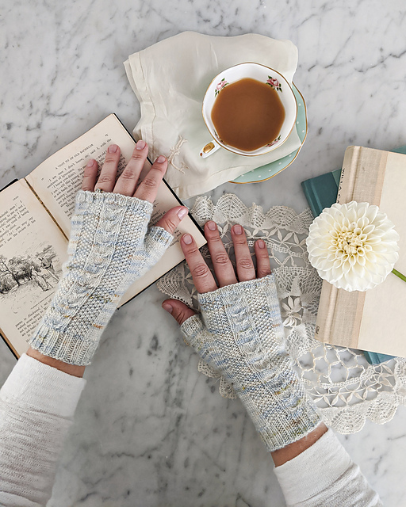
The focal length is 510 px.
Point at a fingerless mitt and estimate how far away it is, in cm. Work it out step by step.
Location: (253, 357)
Edges: (218, 289), (296, 440)
Apparent size = sqrt((296 - 218)^2 + (440 - 289)^2) = 170 px
Physical size: about 18.6 cm
Distance from the camera = focal length * physical size / apparent size = 510 * 18.6 / 170 = 55.8 cm
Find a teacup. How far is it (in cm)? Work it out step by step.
Location: (261, 78)
Edges: (200, 150), (286, 81)
Apparent size = sqrt((286 - 200)^2 + (150 - 81)^2) = 110 px
Physical size: about 11.8 cm
Distance from the camera = focal length * physical size / apparent size = 510 * 11.8 / 110 = 54.7 cm
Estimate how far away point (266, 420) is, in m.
0.548
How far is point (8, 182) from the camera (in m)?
0.587
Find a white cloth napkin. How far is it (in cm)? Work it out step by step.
Location: (181, 101)
Edges: (175, 192), (216, 36)
Apparent size = sqrt((216 - 175)^2 + (192 - 36)^2) = 161 px
Physical size: about 18.0 cm
Distance from the camera = focal length * physical size / apparent size = 510 * 18.0 / 161 = 57.0 cm
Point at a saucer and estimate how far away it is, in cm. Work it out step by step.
Location: (288, 158)
Edges: (257, 182), (305, 104)
Apparent size = sqrt((305 - 257)^2 + (182 - 104)^2) = 92 px
Physical size: about 10.4 cm
Distance from the camera = focal length * physical size / apparent size = 510 * 10.4 / 92 = 57.7 cm
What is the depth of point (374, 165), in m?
0.542
